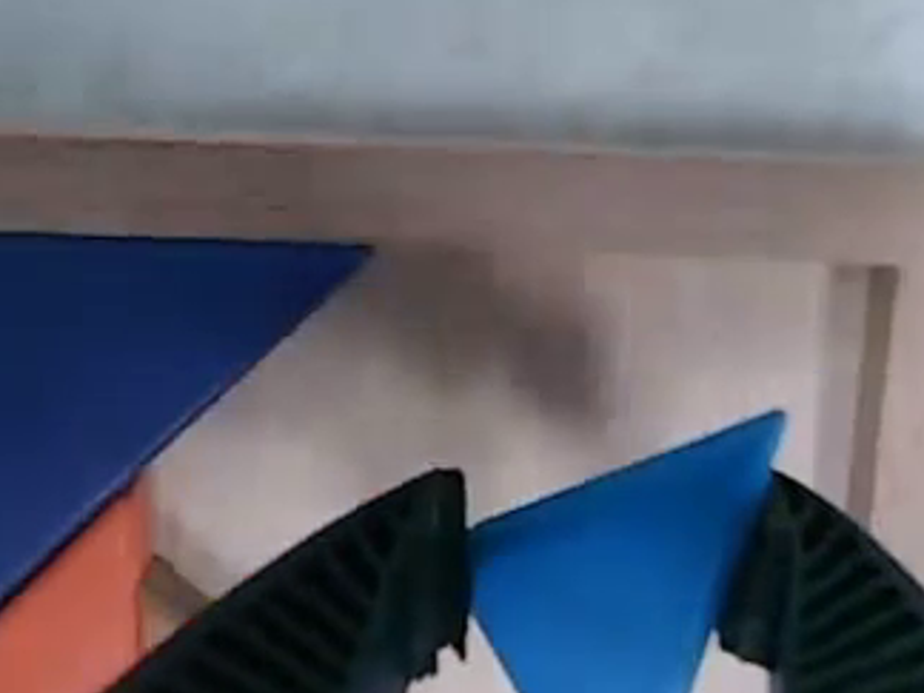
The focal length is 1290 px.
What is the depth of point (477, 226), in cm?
14.2
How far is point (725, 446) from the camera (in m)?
0.114
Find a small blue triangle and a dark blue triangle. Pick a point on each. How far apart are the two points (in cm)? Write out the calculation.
Small blue triangle: pixel (600, 583), depth ≈ 11.7 cm
Dark blue triangle: pixel (47, 360), depth ≈ 13.6 cm
Difference in the image plane ≈ 6.0 cm
Depth difference = 13.6 - 11.7 = 1.9 cm
Straight-line distance = √(difference in the image plane² + depth difference²) = √(6.0² + 1.9²) = 6.3 cm
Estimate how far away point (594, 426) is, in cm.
15.4
